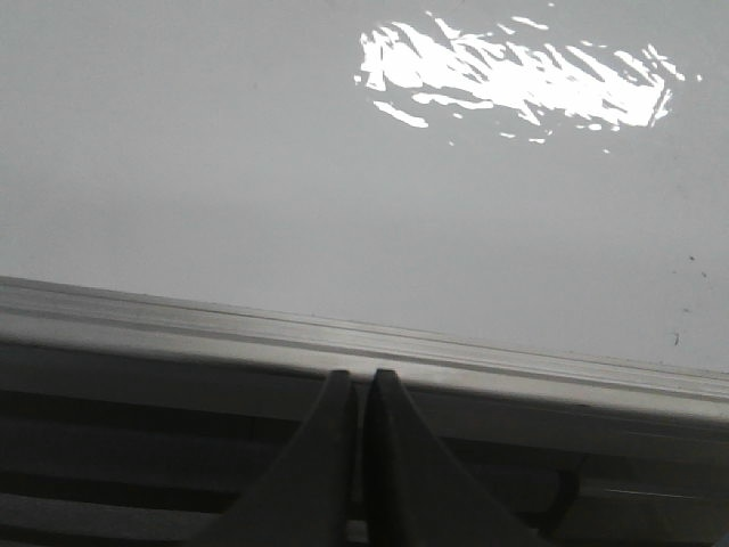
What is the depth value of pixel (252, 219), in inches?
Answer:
Maybe 7.7 inches.
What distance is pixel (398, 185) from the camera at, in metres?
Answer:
I'd say 0.205 metres.
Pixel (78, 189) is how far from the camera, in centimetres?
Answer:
Somewhere near 18.8 centimetres.
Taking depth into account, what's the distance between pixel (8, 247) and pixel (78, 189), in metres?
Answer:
I'd say 0.028 metres.
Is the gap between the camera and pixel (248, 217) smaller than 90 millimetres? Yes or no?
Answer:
no
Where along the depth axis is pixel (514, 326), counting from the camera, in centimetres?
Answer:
Looks like 20.5 centimetres.
